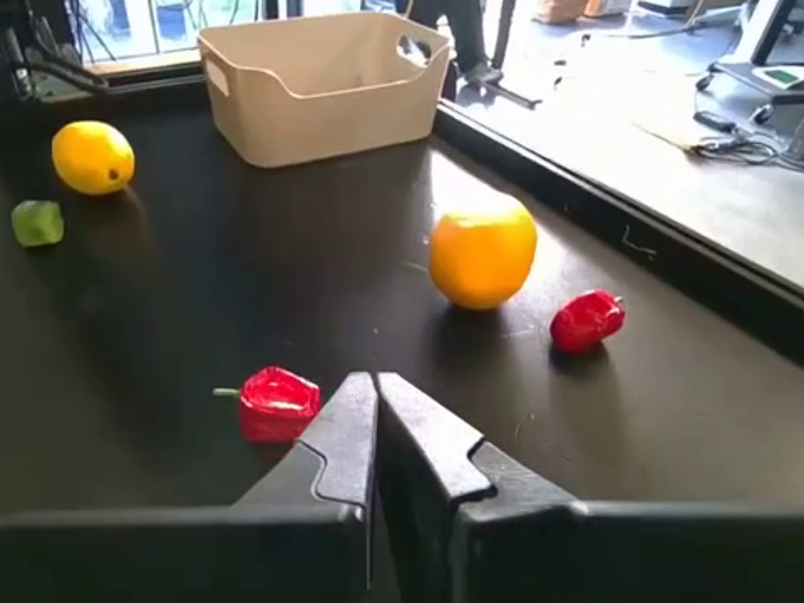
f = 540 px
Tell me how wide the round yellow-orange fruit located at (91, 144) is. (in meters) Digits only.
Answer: 0.056
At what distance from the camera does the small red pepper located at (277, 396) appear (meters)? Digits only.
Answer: 0.231
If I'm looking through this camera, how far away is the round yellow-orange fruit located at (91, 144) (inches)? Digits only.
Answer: 14.9
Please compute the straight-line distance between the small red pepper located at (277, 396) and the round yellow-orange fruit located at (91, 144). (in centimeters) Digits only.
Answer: 25.5
